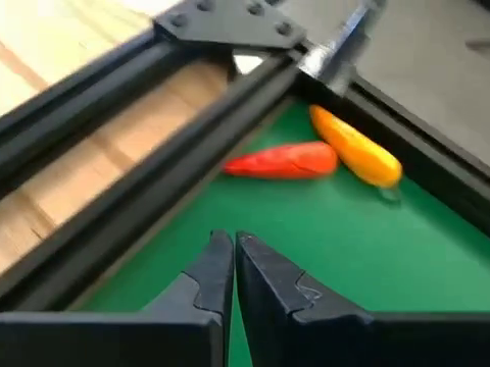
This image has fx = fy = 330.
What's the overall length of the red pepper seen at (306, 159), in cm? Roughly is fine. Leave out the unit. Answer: 6
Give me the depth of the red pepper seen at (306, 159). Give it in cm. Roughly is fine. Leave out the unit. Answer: 16
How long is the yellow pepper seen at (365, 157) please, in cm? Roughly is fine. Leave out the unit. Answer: 5
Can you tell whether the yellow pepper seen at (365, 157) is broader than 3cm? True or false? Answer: false
